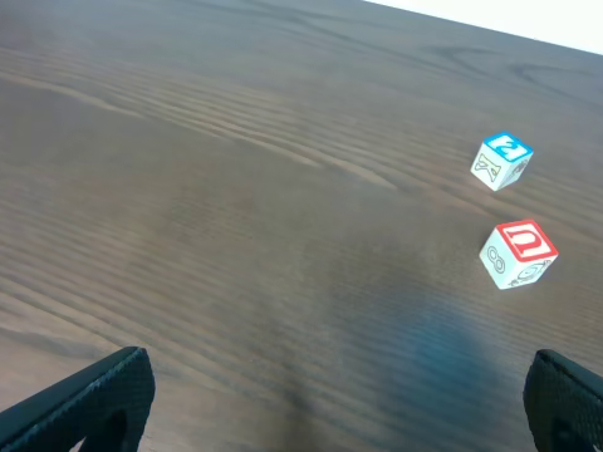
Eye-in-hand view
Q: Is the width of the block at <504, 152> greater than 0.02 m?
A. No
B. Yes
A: B. Yes
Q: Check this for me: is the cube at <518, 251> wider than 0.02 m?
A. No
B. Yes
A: B. Yes
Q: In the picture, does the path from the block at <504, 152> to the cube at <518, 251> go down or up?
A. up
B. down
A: B. down
